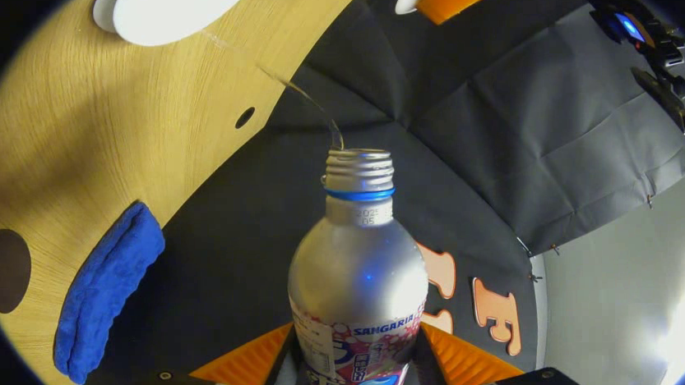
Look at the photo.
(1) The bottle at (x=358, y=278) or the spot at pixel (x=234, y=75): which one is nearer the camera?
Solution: The bottle at (x=358, y=278) is closer.
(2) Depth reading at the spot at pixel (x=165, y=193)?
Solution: Roughly 31.4cm from the viewpoint.
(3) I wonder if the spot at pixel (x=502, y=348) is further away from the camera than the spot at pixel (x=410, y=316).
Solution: yes
